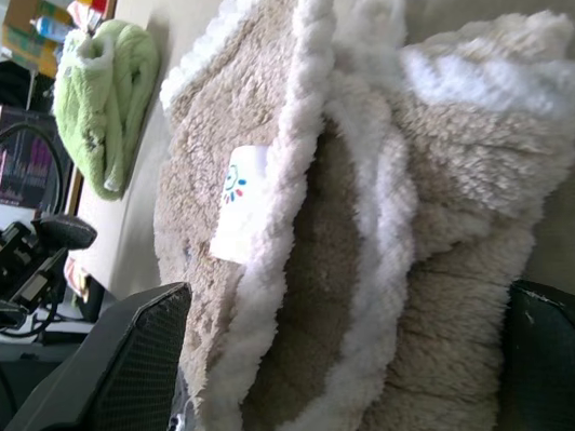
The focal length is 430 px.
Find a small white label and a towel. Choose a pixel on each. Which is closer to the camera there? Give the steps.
Small white label: pixel (241, 193), depth: about 9.6 cm
Towel: pixel (108, 68), depth: about 34.2 cm
Depths: 9.6 < 34.2
Closer: small white label
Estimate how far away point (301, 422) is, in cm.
8.1
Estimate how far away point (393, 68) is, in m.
0.088
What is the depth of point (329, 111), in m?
0.083
